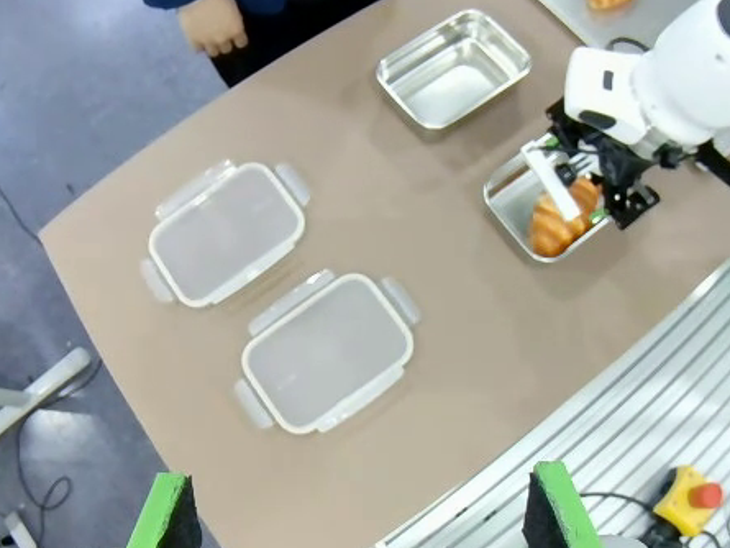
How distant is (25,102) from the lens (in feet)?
6.175

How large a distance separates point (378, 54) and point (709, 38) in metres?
0.539

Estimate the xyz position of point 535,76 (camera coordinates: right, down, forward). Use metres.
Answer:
(0.239, -0.282, 0.788)

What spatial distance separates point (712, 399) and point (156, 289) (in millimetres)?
820

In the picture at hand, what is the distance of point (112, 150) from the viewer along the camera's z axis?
1.804m

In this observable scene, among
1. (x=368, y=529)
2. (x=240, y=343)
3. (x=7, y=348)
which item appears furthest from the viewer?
(x=7, y=348)

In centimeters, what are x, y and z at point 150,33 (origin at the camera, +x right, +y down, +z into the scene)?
(-76.1, -87.0, 192.3)

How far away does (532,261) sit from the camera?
0.718 meters

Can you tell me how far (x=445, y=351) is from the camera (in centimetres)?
69.4

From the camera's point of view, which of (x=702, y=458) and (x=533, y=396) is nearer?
(x=533, y=396)

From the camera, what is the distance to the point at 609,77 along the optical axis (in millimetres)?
454

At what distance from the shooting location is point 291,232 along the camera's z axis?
735 mm

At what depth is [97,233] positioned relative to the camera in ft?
2.460

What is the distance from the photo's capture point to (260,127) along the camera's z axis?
0.781 m

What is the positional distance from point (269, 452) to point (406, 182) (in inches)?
14.65

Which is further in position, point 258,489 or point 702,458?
point 702,458

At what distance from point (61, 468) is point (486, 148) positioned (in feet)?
5.009
